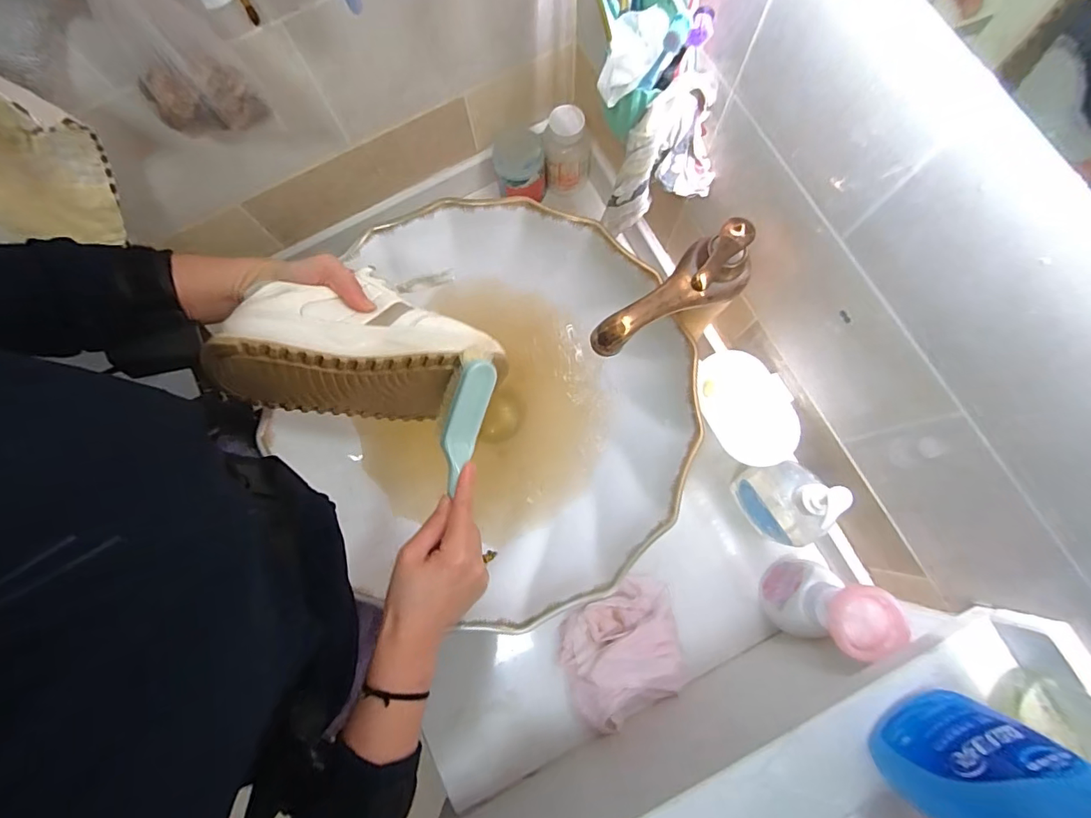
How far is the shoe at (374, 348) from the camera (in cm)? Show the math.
Opposite edges: (204, 344), (505, 368)
Actual size parallel to the image plane: about 28.6 cm
Size in pixels = sqrt((505 - 204)^2 + (368 - 344)^2) = 302 px
Focal length: about 480 px
Depth = focal length * actual size / size in pixels = 480 * 28.6 / 302 = 45.5 cm
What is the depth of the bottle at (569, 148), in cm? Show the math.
Opposite edges: (563, 104), (570, 192)
Actual size parallel to the image plane: about 12.2 cm
Size in pixels = sqrt((570 - 563)^2 + (192 - 104)^2) = 88 px
Depth = focal length * actual size / size in pixels = 480 * 12.2 / 88 = 66.5 cm
